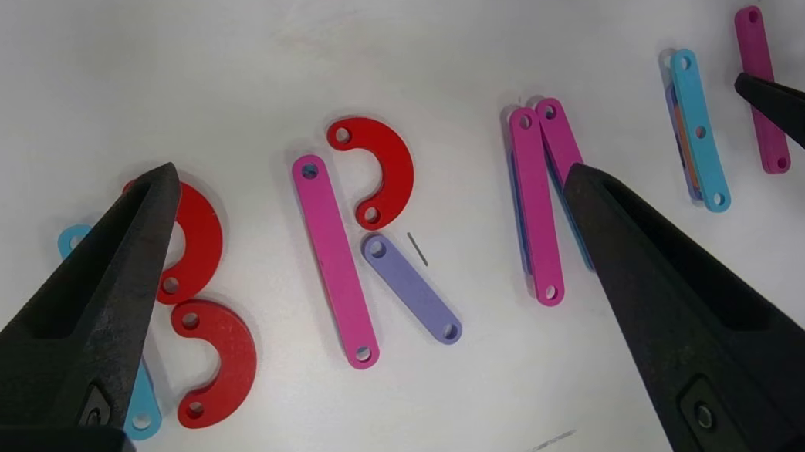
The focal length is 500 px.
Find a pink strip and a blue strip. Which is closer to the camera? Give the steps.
Pink strip: pixel (316, 193), depth: about 28.7 cm
Blue strip: pixel (686, 78), depth: about 35.0 cm
Comparison: 28.7 < 35.0
Closer to the camera: pink strip
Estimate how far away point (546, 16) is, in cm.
33.2
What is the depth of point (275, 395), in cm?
29.3
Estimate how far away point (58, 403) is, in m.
0.066
